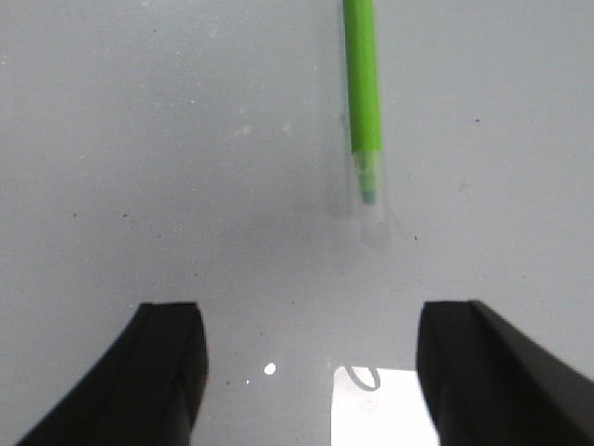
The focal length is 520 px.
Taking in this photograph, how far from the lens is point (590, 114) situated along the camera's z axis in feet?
0.910

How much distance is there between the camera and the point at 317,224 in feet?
0.896

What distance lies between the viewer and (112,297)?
0.270 m

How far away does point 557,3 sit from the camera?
28.3 cm

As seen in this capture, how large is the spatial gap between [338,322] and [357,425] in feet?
0.164

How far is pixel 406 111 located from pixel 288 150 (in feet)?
0.216

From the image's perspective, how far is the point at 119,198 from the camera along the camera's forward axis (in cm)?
27.4

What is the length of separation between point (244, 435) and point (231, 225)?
0.340 ft

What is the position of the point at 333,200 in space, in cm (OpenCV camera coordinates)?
(1.9, -1.2, 27.4)

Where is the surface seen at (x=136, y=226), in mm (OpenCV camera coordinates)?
(-83, 2, 273)

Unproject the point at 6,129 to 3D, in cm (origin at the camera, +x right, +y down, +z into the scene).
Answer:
(-15.2, -4.9, 27.6)

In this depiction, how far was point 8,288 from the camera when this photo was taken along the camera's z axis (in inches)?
10.63

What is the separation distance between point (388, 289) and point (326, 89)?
110 millimetres

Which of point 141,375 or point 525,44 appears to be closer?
point 141,375

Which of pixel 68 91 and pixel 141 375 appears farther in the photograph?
pixel 68 91

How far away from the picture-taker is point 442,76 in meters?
0.279

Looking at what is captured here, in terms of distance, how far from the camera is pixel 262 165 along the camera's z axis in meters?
0.275

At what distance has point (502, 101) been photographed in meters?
0.278

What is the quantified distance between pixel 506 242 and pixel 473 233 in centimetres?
1.7

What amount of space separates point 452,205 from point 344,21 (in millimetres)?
114

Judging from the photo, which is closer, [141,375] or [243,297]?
[141,375]
